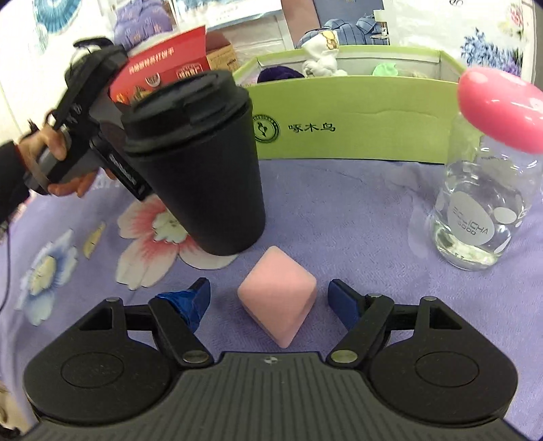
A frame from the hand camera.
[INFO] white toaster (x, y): can't see any white toaster
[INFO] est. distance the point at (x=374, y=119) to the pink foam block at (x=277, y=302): 18.0 cm
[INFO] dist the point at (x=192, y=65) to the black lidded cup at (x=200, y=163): 30.0 cm
